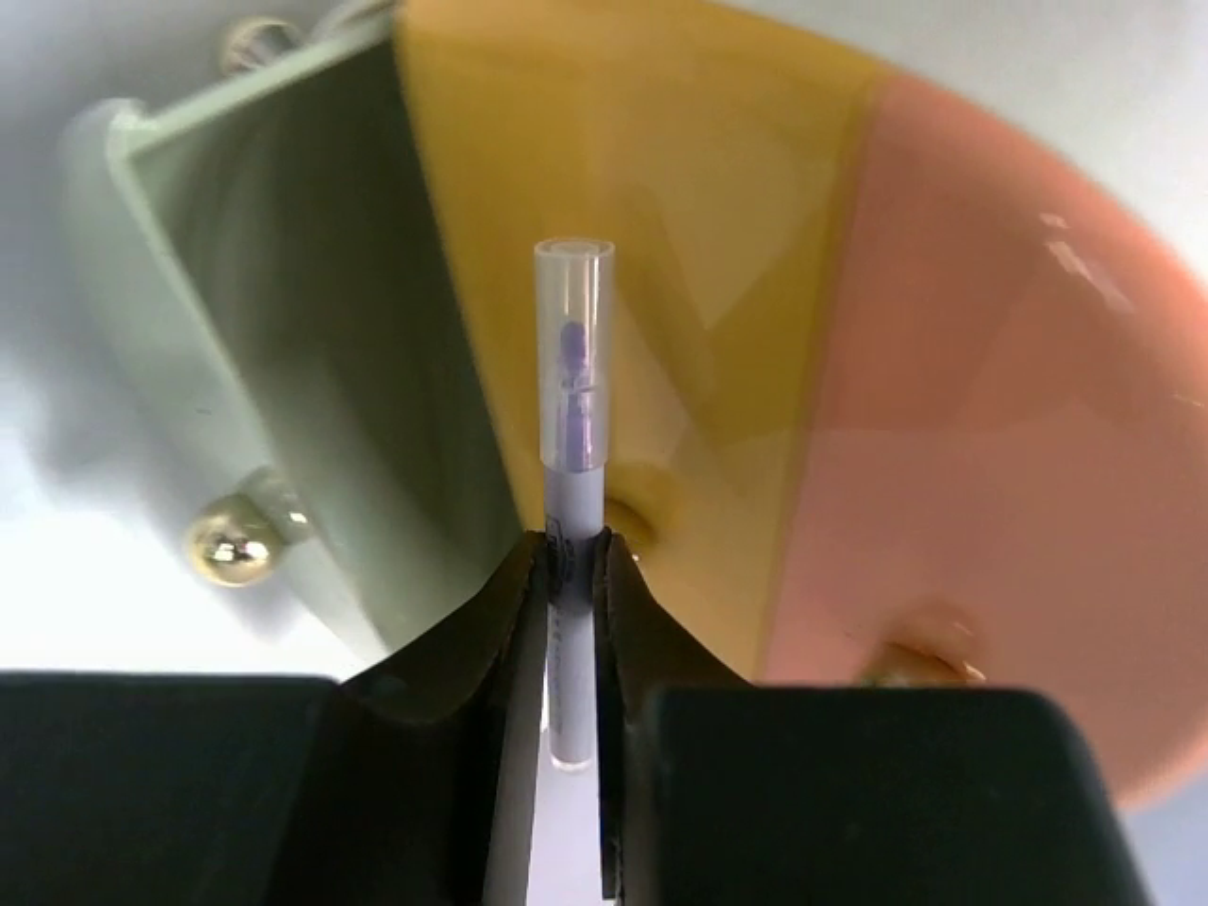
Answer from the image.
Estimate depth: the small brass knob at pixel (x=236, y=548). Give it in cm. No need to be exact. Number only.
18

Before I do anything, I need to know how wide the small brass knob at pixel (x=236, y=548) is. Give it in cm. No need to be exact. Number only.
2

